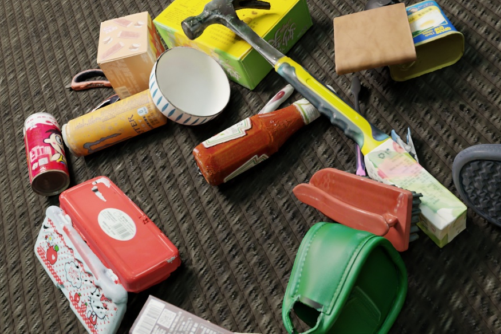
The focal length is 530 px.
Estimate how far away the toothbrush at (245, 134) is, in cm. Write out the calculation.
Edges: (200, 172), (306, 101)
Real size parallel to the image plane: about 17.9 cm
Size in pixels = sqrt((306 - 200)^2 + (172 - 101)^2) = 128 px
Distance = focal length * real size / size in pixels = 530 * 17.9 / 128 = 74.1 cm
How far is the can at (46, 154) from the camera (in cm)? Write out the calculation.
Edges: (39, 112), (52, 195)
Real size parallel to the image plane: about 12.7 cm
Size in pixels = sqrt((52 - 39)^2 + (195 - 112)^2) = 84 px
Distance = focal length * real size / size in pixels = 530 * 12.7 / 84 = 80.1 cm
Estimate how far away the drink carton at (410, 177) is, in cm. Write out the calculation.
Edges: (374, 148), (459, 233)
Real size parallel to the image plane: about 13.5 cm
Size in pixels = sqrt((459 - 374)^2 + (233 - 148)^2) = 120 px
Distance = focal length * real size / size in pixels = 530 * 13.5 / 120 = 59.6 cm
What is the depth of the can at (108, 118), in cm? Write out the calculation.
Edges: (65, 143), (156, 106)
Real size parallel to the image plane: about 14.8 cm
Size in pixels = sqrt((156 - 65)^2 + (143 - 106)^2) = 98 px
Distance = focal length * real size / size in pixels = 530 * 14.8 / 98 = 80.0 cm
